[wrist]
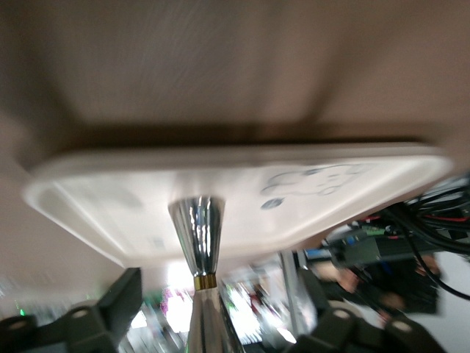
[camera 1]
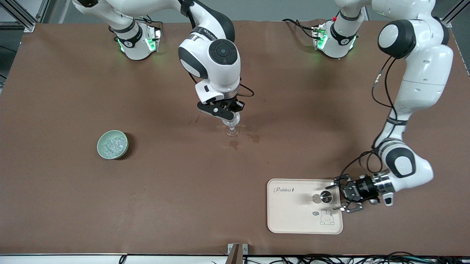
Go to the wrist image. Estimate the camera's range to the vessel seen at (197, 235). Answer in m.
0.196

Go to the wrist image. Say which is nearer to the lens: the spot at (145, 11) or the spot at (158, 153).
spot at (145, 11)

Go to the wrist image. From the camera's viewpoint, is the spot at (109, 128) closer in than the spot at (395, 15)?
No

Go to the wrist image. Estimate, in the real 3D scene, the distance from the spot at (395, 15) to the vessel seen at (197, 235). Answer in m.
0.161

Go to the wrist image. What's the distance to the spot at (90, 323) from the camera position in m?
0.101

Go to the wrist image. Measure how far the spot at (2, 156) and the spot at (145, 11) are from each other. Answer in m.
0.094

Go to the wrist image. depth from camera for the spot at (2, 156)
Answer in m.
0.117

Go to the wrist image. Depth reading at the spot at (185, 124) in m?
0.116

